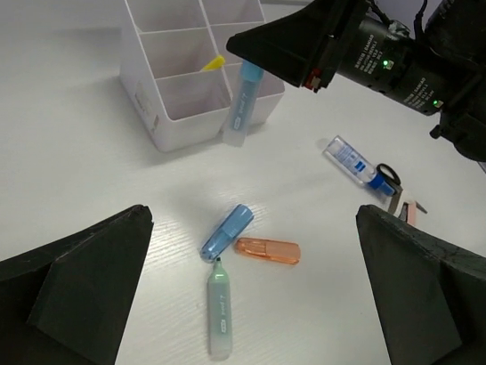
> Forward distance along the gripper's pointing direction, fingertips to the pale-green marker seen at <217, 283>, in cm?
6.7 centimeters along the approach axis.
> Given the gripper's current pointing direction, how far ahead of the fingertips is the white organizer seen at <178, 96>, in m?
It's 0.275 meters.
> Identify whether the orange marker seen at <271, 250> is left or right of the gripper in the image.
Right!
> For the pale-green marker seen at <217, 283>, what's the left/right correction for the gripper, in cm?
4.9 centimeters to the left.
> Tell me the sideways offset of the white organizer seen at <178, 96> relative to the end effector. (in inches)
Approximately 4.2 inches to the left.
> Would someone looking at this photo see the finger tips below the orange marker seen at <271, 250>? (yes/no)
No.
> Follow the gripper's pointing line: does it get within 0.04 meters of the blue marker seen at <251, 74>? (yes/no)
No.
